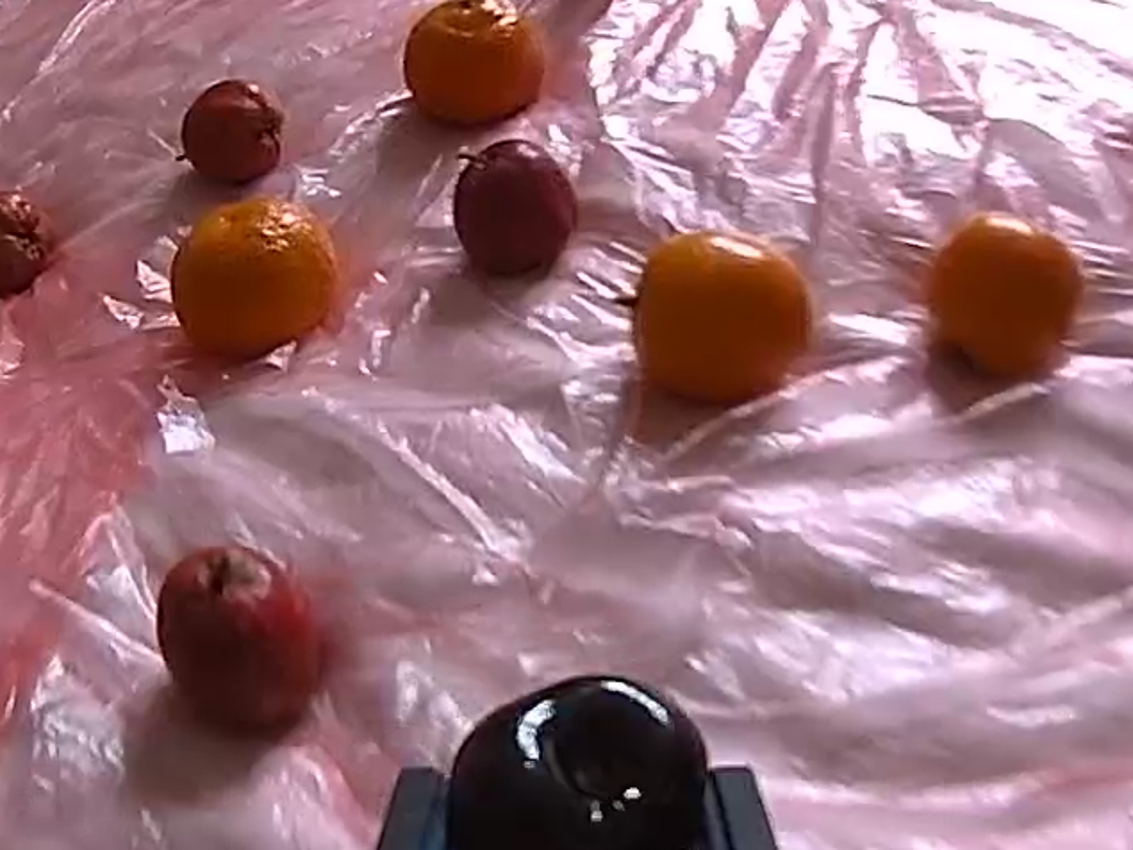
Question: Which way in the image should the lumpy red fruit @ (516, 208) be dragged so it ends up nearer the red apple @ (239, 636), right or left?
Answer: left

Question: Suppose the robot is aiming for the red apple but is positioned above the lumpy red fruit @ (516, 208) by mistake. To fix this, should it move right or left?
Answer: left

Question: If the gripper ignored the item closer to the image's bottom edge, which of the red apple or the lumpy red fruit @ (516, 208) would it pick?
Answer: the lumpy red fruit

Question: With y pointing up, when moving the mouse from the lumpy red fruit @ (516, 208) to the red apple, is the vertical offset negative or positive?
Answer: negative

